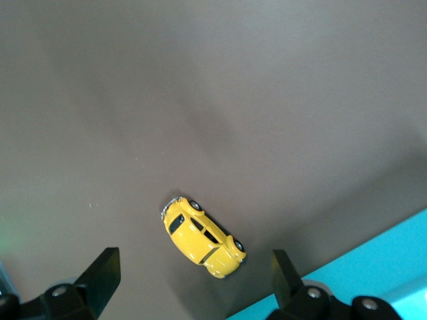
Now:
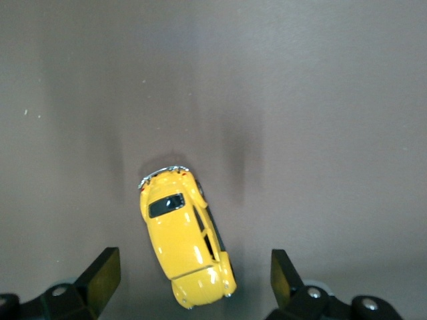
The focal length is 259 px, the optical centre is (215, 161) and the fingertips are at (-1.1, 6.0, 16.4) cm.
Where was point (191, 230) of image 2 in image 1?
[195, 232]
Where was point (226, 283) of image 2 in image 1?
[236, 254]
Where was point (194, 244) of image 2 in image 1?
[200, 239]
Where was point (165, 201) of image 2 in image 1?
[175, 222]
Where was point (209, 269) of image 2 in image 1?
[219, 249]
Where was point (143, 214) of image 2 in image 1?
[168, 233]
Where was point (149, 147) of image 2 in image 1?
[157, 193]
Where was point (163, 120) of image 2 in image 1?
[156, 175]
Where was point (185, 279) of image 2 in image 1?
[208, 261]
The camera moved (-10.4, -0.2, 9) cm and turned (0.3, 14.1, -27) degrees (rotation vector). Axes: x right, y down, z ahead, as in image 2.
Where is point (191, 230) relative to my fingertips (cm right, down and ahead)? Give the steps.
Same point in image 1: (195, 232)
Lens distortion: small
Without the rotation = (195, 232) rotated by (-0.3, -14.1, 27) degrees = (97, 205)
Shift in x = 97 − 191 = -94 px
Pixels from centre = 97 − 215 = -118 px
Depth = (focal length × move right − pixels from centre × move ahead) / shift = (259 × (-10.4) − (-118) × 9) / (-94) = (-2693.6 − (-1062)) / (-94) = -1631.6 / (-94) = 17.4 cm
Right of the camera = (x − centre x) × depth / focal length = (191 − 215) × 17.4 / 259 = -1.6 cm
Down from the camera = (y − centre y) × depth / focal length = (230 − 161) × 17.4 / 259 = 4.6 cm
Offset = (right, down, depth) − fingertips = (-1.6, 4.6, 17.4) − (-1.1, 6.0, 16.4) = (-0.5, -1.4, 1.0) cm
Between the fingers? maybe
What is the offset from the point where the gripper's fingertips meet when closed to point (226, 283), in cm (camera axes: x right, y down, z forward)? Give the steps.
Same point in image 1: (236, 254)
Lens distortion: small
Without the rotation = (236, 254) rotated by (-0.3, -14.1, 27) degrees = (127, 243)
Shift in x = 127 − 226 = -99 px
Pixels from centre = 127 − 215 = -88 px
Depth = (focal length × move right − pixels from centre × move ahead) / shift = (259 × (-10.4) − (-88) × 9) / (-99) = (-2693.6 − (-792)) / (-99) = -1901.6 / (-99) = 19.2 cm
Right of the camera = (x − centre x) × depth / focal length = (226 − 215) × 19.2 / 259 = 0.8 cm
Down from the camera = (y − centre y) × depth / focal length = (283 − 161) × 19.2 / 259 = 9.0 cm
Offset = (right, down, depth) − fingertips = (0.8, 9.0, 19.2) − (-1.1, 6.0, 16.4) = (1.9, 3.0, 2.8) cm
Between the fingers? no
